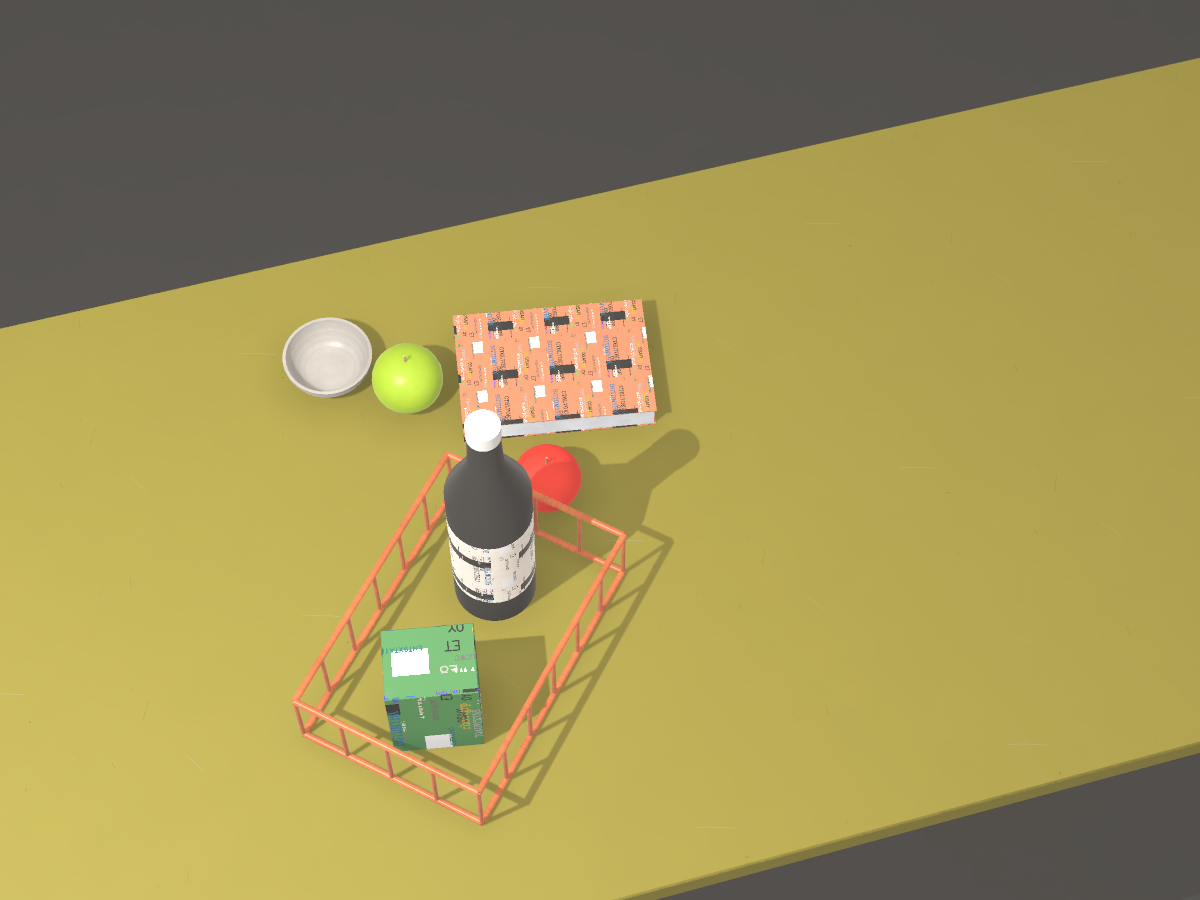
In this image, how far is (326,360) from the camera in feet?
7.208

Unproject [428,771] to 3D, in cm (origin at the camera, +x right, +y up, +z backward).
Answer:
(-14.6, -27.4, -191.4)

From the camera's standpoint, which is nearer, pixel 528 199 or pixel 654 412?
pixel 654 412

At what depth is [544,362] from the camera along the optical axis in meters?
2.171

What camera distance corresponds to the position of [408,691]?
1905 mm

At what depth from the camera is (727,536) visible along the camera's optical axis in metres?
2.112

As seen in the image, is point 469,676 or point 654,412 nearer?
point 469,676

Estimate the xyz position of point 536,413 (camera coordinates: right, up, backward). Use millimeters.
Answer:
(-61, 35, -2143)

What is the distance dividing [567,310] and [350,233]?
0.902m

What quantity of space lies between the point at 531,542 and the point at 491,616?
11.2cm

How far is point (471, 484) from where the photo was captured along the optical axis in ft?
6.165

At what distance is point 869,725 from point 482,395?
48.3 centimetres

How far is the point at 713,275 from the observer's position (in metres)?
2.252

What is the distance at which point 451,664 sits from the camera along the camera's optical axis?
6.288 feet

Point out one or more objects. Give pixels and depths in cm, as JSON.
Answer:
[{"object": "book", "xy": [557, 368], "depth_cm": 216.8}, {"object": "bottle", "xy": [490, 524], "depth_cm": 190.2}]

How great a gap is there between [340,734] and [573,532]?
1.012 feet

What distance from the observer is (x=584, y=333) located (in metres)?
2.187

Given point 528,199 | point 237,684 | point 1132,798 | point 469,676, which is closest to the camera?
point 469,676
